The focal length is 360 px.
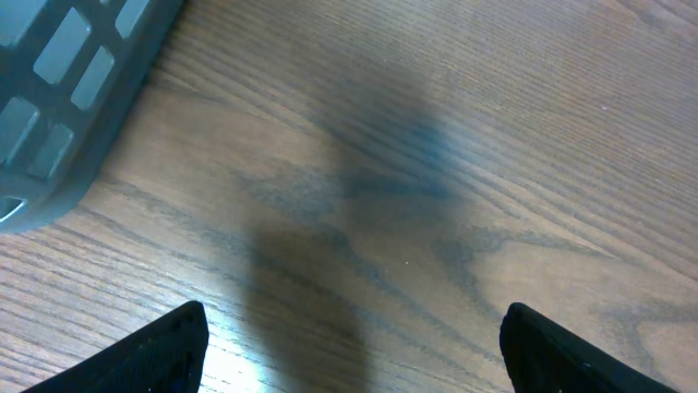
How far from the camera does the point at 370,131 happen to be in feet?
0.681

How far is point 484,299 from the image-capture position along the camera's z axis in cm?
19.9

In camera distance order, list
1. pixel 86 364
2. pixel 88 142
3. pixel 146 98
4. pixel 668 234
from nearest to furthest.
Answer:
pixel 86 364 → pixel 88 142 → pixel 146 98 → pixel 668 234

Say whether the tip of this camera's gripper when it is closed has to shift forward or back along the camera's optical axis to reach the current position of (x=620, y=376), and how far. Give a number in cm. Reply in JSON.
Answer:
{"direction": "back", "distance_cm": 3.6}

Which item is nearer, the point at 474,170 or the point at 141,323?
the point at 141,323

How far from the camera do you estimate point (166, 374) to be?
0.081 metres

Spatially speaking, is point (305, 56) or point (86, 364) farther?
point (305, 56)

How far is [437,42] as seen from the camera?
0.744ft

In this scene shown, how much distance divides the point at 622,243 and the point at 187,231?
25.7 centimetres

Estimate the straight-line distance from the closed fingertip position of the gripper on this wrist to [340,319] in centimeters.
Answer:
9.5

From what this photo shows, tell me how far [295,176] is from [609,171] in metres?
0.202

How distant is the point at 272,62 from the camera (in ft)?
0.677

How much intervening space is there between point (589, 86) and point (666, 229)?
10.6 cm

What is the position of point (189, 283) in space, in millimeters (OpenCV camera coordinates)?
(-81, 43, 177)

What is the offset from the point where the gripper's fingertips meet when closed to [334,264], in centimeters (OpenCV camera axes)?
(-0.8, 0.2, 9.4)

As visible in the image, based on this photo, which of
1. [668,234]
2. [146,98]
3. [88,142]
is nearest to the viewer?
[88,142]

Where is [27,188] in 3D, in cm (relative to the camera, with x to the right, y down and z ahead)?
(-12.4, -0.3, 13.4)

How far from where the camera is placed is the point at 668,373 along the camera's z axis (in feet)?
0.681

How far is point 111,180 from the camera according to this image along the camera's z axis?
180 mm

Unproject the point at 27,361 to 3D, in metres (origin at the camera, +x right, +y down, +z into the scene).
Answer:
(-0.148, 0.075, 0.160)

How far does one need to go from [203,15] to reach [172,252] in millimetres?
137

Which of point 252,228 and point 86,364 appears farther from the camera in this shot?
point 252,228

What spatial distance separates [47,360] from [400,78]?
0.764 ft

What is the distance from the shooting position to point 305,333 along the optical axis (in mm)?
181

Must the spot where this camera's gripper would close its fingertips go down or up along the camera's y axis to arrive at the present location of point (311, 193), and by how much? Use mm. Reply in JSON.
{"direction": "up", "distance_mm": 36}

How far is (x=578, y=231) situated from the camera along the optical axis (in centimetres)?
21.7

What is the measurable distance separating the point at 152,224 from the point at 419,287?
0.144 metres
